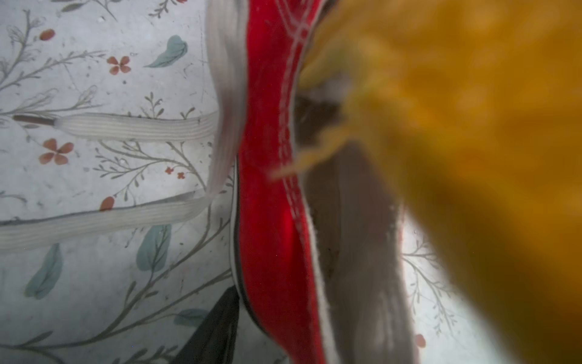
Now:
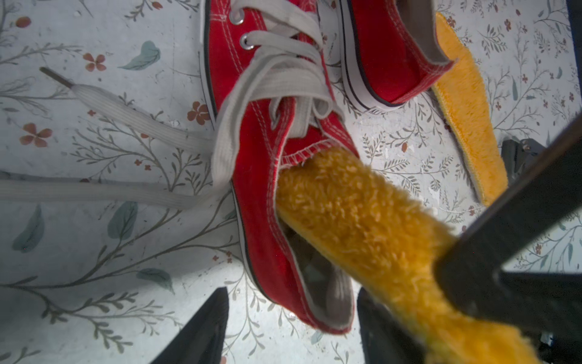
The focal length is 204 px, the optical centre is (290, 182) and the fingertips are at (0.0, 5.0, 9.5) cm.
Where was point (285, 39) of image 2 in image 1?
out of view
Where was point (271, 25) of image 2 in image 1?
out of view
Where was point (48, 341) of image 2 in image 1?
out of view
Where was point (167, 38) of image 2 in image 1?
[194, 30]
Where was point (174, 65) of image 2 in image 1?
[203, 57]
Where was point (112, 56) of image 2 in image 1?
[137, 56]
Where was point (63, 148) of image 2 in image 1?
[85, 162]
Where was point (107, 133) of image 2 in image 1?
[133, 140]
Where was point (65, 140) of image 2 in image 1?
[87, 154]
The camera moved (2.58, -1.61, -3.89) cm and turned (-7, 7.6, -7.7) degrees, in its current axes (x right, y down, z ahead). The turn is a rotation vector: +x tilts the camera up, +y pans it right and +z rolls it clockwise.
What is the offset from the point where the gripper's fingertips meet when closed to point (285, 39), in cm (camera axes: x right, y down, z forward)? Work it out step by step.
Match in image 1: out of view, so can't triangulate
Estimated depth: about 12.2 cm
Right of the camera: about -0.3 cm
Down from the camera: about -8.0 cm
Offset = (right, down, depth) - fingertips = (-0.3, -8.0, 12.2) - (0.0, 5.0, 9.5) = (-0.3, -13.0, 2.7) cm
Between the fingers? no
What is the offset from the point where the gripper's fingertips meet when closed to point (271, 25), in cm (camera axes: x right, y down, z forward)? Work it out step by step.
Match in image 1: out of view, so can't triangulate
Estimated depth: about 12.7 cm
Right of the camera: about -1.2 cm
Down from the camera: about -9.1 cm
Offset = (right, down, depth) - fingertips = (-1.2, -9.1, 12.7) - (0.0, 5.0, 9.5) = (-1.2, -14.1, 3.2) cm
Between the fingers? no
